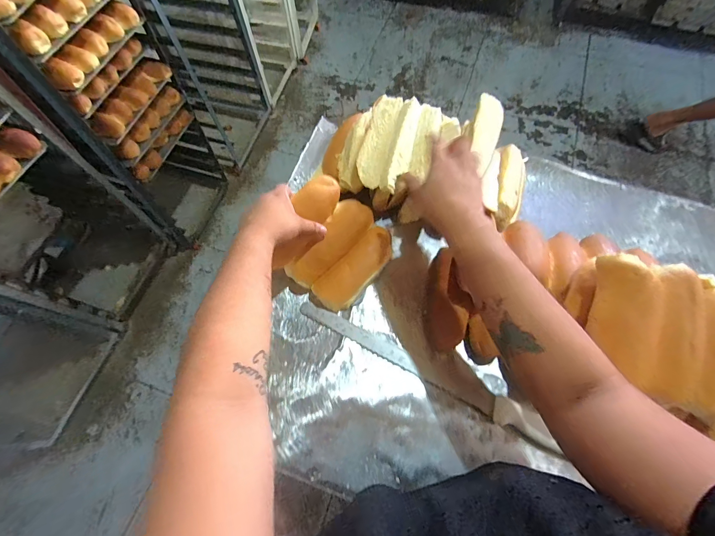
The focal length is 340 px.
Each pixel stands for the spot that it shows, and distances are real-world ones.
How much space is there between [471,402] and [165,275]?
139.8 cm

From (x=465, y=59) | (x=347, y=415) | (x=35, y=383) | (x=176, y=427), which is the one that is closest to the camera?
(x=176, y=427)

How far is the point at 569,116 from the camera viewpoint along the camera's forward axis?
1749 mm

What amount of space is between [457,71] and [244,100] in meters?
1.147

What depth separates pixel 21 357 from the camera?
138.4 centimetres

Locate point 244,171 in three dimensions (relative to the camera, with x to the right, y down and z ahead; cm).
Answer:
(-54.5, -46.6, 166.5)

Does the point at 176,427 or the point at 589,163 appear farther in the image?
the point at 589,163

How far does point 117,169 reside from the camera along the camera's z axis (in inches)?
41.69

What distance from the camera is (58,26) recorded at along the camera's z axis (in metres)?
0.803

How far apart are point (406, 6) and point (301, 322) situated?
2.401 m

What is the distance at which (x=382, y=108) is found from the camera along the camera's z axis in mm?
550

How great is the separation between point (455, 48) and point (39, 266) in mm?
2329

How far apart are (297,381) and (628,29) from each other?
2811mm

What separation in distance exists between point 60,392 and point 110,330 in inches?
13.40

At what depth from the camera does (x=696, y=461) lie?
0.727ft

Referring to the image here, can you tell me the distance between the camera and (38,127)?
32.68 inches

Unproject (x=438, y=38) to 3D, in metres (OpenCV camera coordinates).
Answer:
(0.474, -1.352, 2.026)

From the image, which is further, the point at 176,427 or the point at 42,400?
the point at 42,400

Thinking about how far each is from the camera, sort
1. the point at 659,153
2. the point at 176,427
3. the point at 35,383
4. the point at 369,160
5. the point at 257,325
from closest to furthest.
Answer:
the point at 176,427 → the point at 257,325 → the point at 369,160 → the point at 35,383 → the point at 659,153

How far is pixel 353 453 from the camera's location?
0.442 metres

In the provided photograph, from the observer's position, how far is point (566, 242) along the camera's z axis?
1.576 ft

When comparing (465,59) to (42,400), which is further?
(465,59)

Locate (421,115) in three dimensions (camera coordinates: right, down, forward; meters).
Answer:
(0.100, -0.239, 0.540)
